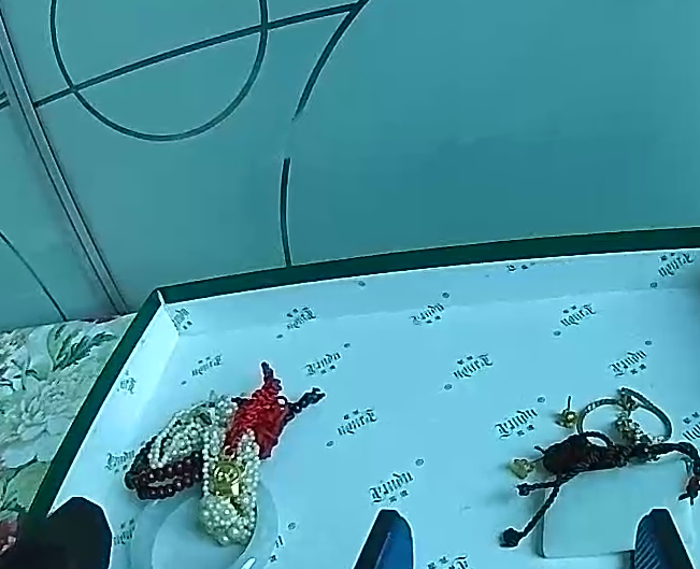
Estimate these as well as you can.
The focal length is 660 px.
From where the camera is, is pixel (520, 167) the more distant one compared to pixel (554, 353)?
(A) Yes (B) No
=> A
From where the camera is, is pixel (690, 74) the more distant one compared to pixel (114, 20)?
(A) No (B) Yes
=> A
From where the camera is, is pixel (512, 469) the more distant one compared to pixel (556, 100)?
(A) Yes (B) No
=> B
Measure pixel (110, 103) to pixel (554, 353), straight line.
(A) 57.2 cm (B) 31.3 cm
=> B
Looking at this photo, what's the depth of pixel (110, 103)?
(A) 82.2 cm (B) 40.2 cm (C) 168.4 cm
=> B
